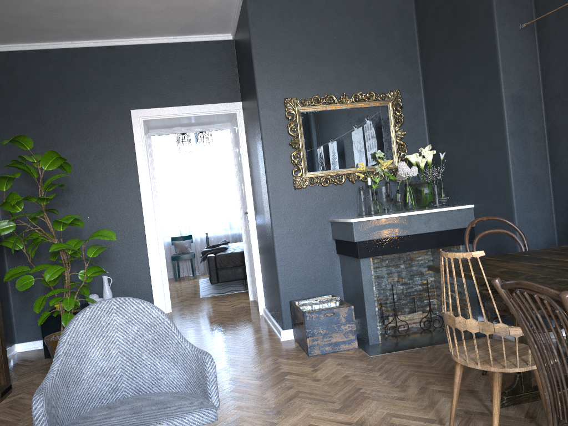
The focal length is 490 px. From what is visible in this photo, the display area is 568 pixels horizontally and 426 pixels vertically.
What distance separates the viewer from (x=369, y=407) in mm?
2629

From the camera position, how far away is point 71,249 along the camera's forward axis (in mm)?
3918

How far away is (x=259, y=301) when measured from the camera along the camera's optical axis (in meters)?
5.26

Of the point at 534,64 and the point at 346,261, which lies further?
the point at 346,261

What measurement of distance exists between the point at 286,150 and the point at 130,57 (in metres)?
2.11

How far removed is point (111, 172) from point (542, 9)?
3.99 metres

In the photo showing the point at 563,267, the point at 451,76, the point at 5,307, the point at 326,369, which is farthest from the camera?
the point at 5,307

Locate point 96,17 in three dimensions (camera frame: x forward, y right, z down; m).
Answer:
(4.41, -1.69, -1.83)

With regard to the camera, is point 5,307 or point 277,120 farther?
point 5,307

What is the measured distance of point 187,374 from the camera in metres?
2.01

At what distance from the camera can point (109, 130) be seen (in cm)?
500

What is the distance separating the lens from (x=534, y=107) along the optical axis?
3.36m

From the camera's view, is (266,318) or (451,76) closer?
(451,76)

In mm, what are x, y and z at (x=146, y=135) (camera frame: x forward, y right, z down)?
(5933, -1656, -1035)

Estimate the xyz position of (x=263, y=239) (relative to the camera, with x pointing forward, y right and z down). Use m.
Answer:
(4.78, -0.20, 0.18)

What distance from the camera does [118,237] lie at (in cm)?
502

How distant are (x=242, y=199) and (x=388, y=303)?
2541mm

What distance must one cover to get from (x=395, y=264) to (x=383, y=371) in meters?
1.35

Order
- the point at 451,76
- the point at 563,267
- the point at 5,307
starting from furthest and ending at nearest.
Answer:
1. the point at 5,307
2. the point at 451,76
3. the point at 563,267

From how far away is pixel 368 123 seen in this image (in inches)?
168

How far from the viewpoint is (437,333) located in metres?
3.83

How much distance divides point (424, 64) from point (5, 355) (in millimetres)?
4072

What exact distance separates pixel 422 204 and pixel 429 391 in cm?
179
